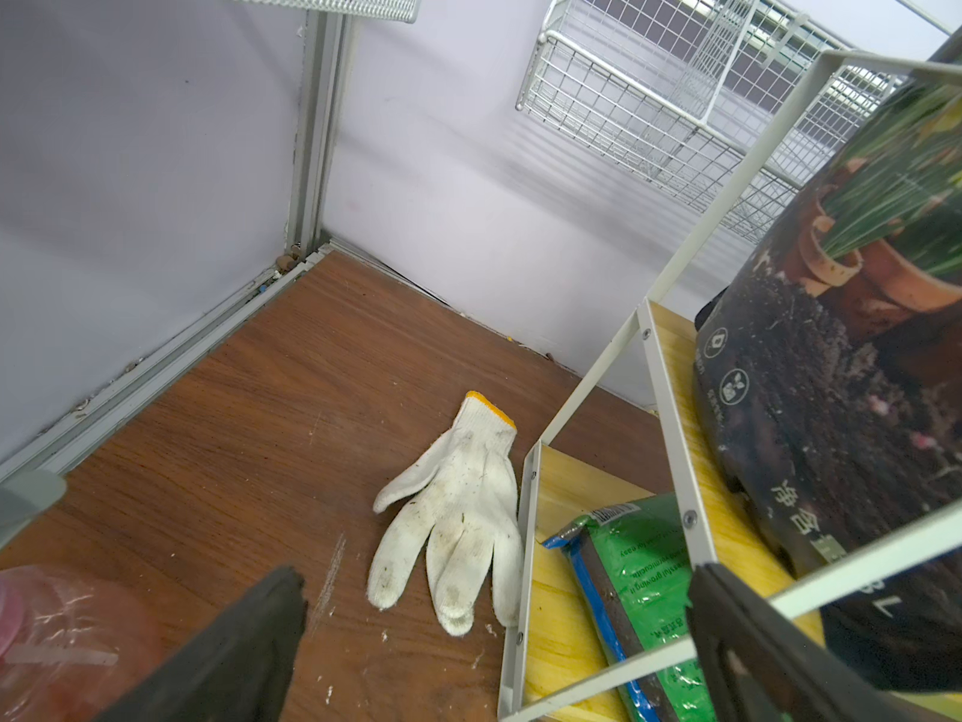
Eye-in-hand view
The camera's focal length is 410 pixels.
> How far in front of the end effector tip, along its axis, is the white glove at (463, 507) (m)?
0.186 m or so.
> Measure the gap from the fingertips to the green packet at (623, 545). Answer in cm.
Around 21.4 cm to the green packet at (623, 545).
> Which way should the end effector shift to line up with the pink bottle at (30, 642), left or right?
My answer: left.
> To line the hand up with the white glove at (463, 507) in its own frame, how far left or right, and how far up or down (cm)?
Move the gripper 2.2 cm to the left and 16.9 cm down.
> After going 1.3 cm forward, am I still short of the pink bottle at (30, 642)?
Yep.
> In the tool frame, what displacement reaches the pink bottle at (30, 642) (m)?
The hand-frame displacement from the fingertips to the pink bottle at (30, 642) is 0.168 m to the left, 0.066 m down and 0.025 m forward.
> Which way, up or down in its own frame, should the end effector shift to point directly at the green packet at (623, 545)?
Move the gripper down.
